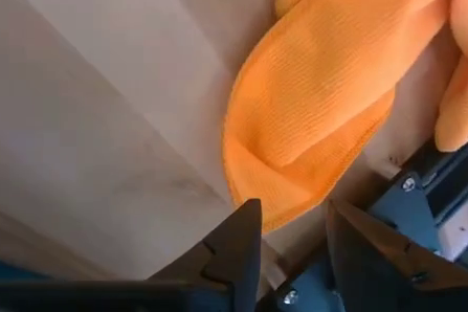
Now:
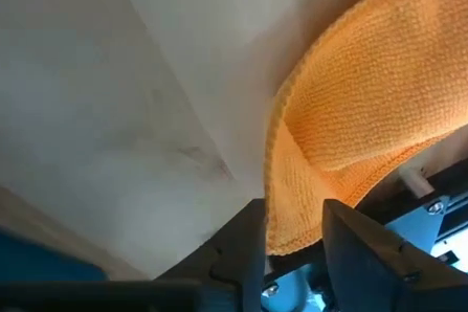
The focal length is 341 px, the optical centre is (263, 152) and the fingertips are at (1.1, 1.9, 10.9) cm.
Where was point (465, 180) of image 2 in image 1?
[427, 155]
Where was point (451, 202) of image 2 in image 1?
[426, 179]
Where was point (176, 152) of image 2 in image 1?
[171, 187]
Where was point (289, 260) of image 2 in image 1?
[298, 263]
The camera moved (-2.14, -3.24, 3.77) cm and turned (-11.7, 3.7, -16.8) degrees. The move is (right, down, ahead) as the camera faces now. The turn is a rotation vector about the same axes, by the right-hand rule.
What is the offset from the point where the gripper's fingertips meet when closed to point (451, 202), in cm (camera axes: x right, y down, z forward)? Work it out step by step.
In image 1: (426, 179)
Lens distortion: small
Corrected for the turn = (426, 179) rotated by (11.7, -3.7, 16.8) degrees = (395, 152)
Disparity in x = 395 - 451 = -56 px
Pixels from centre = 395 - 263 = 132 px
Depth = (focal length * move right - pixels from centre * move ahead) / disparity = (341 * (-2.14) - 132 * 3.77) / (-56) = (-729.74 - 497.64) / (-56) = -1227.38 / (-56) = 21.9 cm
Right of the camera: about 12.2 cm
Down from the camera: about 3.3 cm
From the fingertips = (right, down, depth) - fingertips = (12.2, 3.3, 21.9) - (1.1, 1.9, 10.9) = (11.1, 1.4, 11.0) cm
Would closing now pinch that exact spot? no
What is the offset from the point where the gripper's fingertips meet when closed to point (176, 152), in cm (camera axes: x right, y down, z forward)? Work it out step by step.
In image 1: (171, 187)
Lens distortion: small
Corrected for the turn = (171, 187) rotated by (11.7, -3.7, 16.8) degrees = (150, 86)
Disparity in y = 86 - 152 = -66 px
Pixels from centre = 86 - 152 = -66 px
Depth = (focal length * move down - pixels from centre * move ahead) / disparity = (341 * (-3.24) - (-66) * 3.77) / (-66) = (-1104.84 - (-248.82)) / (-66) = -856.02 / (-66) = 13.0 cm
Right of the camera = (x - centre x) * depth / focal length = (176 - 263) * 13.0 / 341 = -3.3 cm
Down from the camera = (y - centre y) * depth / focal length = (152 - 152) * 13.0 / 341 = 0.0 cm
From the fingertips = (right, down, depth) - fingertips = (-3.3, 0.0, 13.0) - (1.1, 1.9, 10.9) = (-4.4, -1.9, 2.1) cm
Would closing now pinch that exact spot? no
